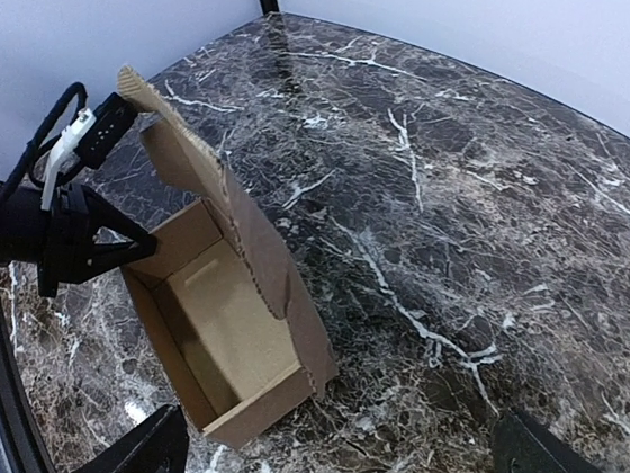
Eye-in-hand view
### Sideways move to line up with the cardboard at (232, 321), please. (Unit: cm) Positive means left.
8.8

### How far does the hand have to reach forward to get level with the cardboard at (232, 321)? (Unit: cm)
17.8

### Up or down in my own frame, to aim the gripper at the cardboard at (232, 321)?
down

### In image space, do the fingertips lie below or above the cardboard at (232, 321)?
below

